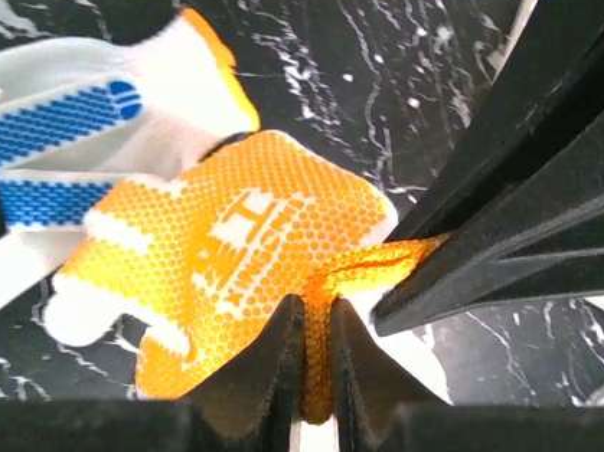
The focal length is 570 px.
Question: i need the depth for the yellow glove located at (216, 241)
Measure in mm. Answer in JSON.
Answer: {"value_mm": 210}

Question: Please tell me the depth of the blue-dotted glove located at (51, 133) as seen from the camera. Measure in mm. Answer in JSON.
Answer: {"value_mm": 267}

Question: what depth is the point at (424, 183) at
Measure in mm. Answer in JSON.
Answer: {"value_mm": 368}

